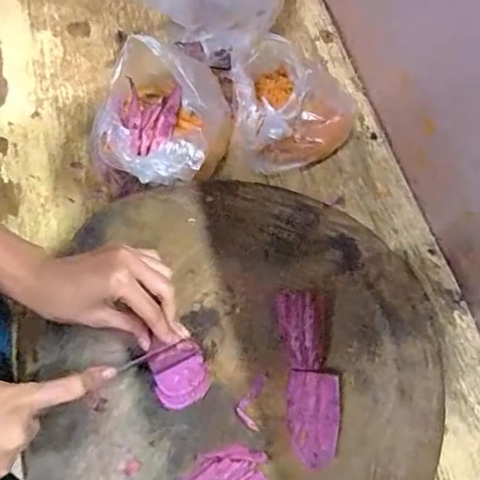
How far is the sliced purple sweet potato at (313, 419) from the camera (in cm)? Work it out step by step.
Endpoints: (313, 370), (313, 469)
True span ≈ 7.9 cm
Span in the image = 469 - 370 = 99 px
Focal length ≈ 500 px
Depth = focal length * true span / span in the image = 500 * 7.9 / 99 = 39.9 cm
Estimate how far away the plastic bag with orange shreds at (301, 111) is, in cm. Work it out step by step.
Endpoints: (270, 32), (270, 174)
True span ≈ 15.9 cm
Span in the image = 174 - 32 = 142 px
Depth = focal length * true span / span in the image = 500 * 15.9 / 142 = 56.0 cm
